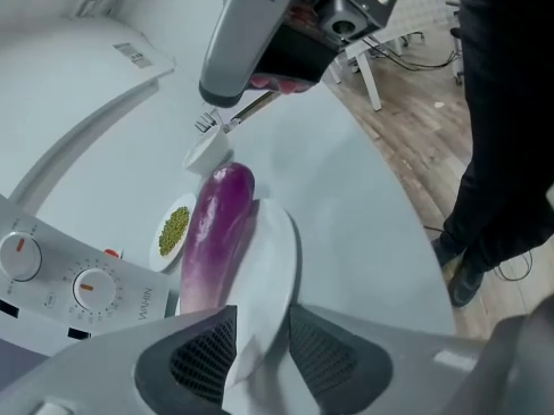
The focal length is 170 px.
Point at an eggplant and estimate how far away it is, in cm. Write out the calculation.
Pixel: (214, 235)
Edge pixels: (188, 231), (238, 247)
Apparent span = √((238 − 188)² + (247 − 231)²) = 52 px
Physical span ≈ 4.6 cm
Depth = focal length × physical span / apparent span = 170 × 4.6 / 52 = 15.0 cm
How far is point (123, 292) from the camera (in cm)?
14.0
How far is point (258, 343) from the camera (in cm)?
10.5
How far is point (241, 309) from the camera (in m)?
0.136
